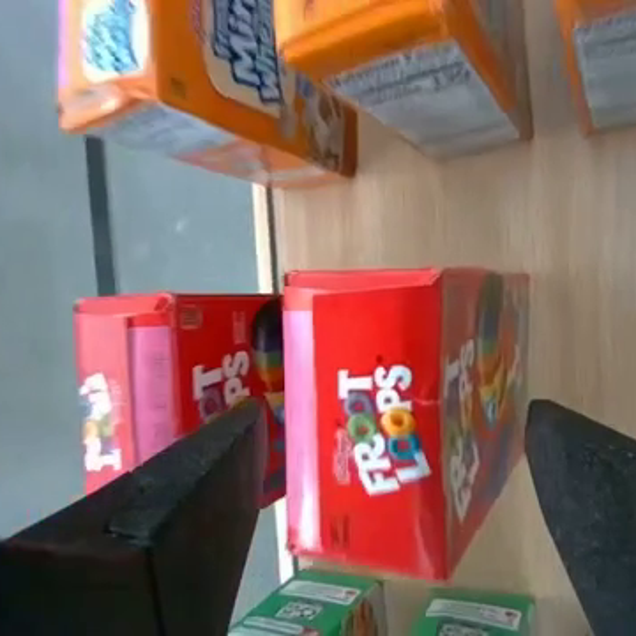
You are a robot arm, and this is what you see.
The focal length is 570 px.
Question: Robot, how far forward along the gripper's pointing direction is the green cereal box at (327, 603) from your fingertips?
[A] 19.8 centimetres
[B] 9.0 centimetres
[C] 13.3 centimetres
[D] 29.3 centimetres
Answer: [B]

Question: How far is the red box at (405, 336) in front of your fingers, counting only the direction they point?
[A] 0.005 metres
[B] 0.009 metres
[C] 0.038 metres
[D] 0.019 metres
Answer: [D]

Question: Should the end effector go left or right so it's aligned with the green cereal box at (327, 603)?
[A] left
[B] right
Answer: [A]

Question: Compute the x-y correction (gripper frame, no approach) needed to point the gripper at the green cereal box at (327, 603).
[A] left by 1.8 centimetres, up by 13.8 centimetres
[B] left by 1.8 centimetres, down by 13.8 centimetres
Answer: [B]

